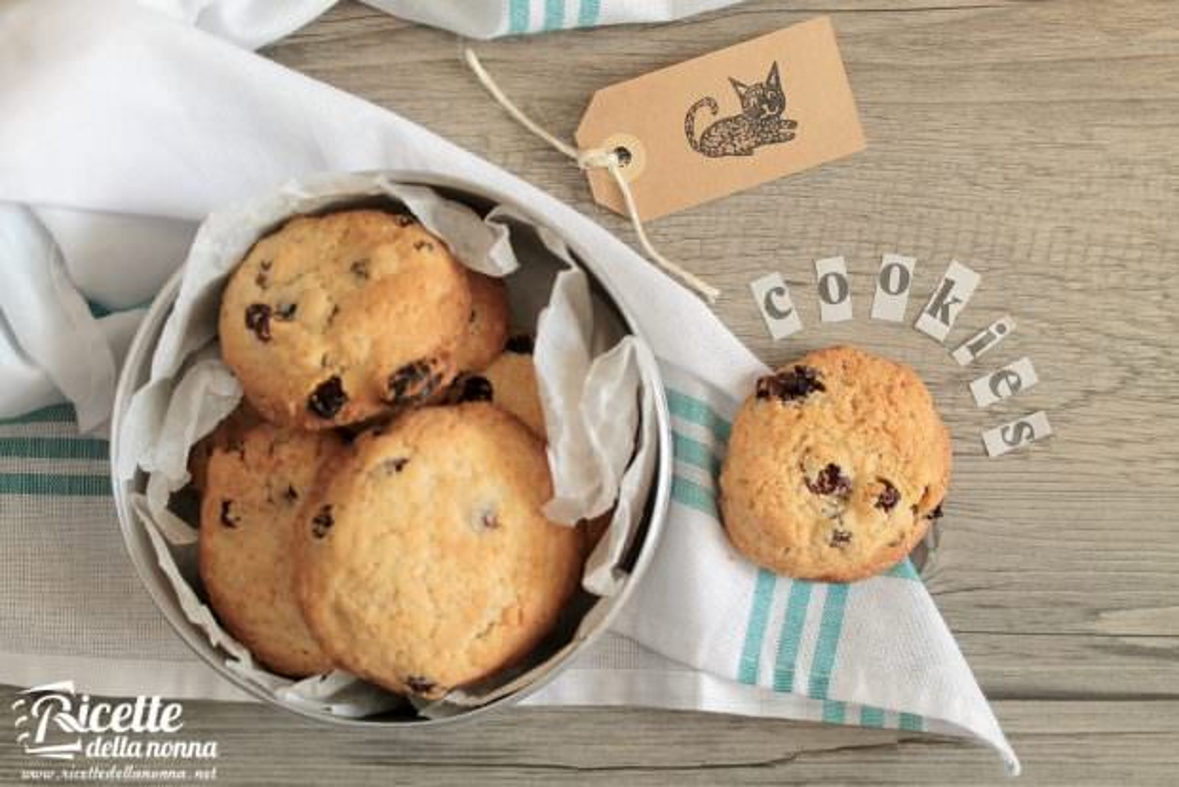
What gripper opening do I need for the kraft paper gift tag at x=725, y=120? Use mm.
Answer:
Around 46 mm, I'd say.
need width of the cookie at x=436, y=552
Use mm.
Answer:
Close to 86 mm.
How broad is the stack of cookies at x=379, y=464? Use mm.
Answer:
102 mm
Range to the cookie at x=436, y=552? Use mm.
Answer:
About 561 mm from the camera.
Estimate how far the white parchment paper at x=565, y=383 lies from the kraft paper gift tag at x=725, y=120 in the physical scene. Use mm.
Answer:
About 128 mm apart.
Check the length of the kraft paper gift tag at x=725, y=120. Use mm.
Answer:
I'd put the kraft paper gift tag at x=725, y=120 at 94 mm.
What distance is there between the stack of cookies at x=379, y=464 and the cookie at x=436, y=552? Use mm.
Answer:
Straight line: 31 mm.
